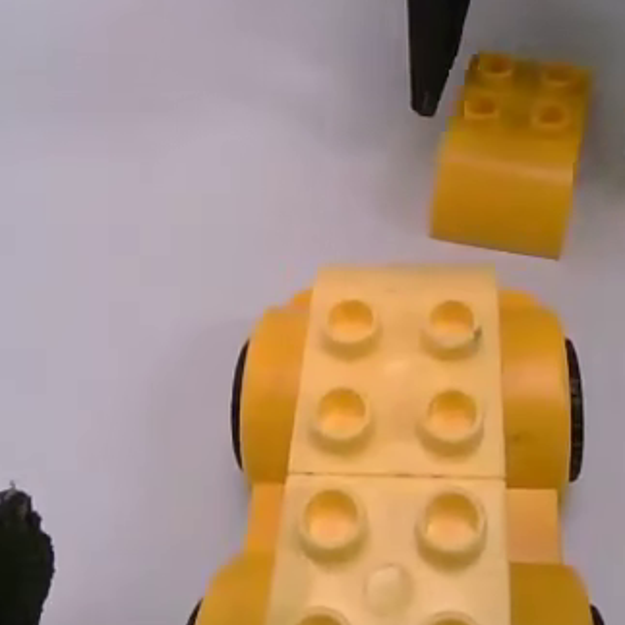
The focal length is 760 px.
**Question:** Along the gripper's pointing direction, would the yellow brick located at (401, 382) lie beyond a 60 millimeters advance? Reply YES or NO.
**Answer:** NO

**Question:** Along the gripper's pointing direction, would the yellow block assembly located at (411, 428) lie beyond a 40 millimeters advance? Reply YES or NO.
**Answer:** NO

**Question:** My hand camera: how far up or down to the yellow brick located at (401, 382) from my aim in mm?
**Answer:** I'd say 4 millimeters up.

